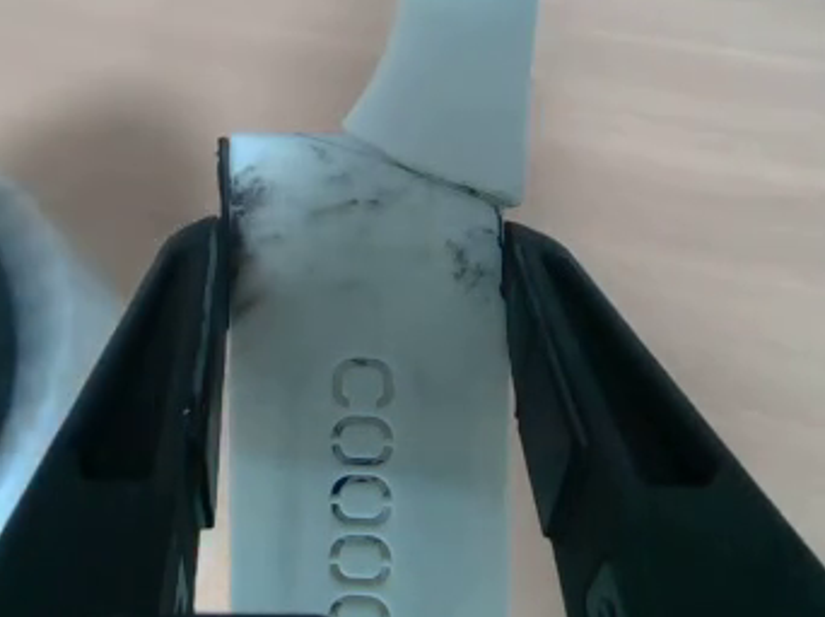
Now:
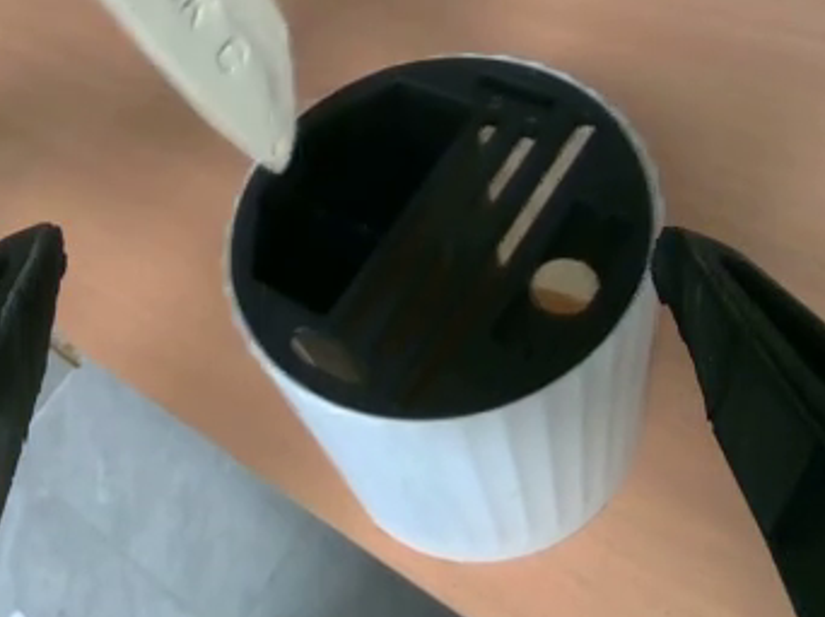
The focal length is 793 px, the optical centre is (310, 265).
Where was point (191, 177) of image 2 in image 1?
out of view
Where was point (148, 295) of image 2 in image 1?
out of view
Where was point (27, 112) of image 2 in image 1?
out of view
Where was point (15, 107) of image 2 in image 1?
out of view
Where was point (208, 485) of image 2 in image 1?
out of view
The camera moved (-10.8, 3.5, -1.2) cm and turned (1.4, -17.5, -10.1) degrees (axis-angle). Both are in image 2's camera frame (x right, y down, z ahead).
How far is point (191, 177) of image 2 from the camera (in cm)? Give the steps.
Match in image 1: out of view, so can't triangulate
Depth by eye: about 61.5 cm
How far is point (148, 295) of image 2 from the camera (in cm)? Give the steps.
Match in image 1: out of view, so can't triangulate
Depth by eye: about 57.1 cm
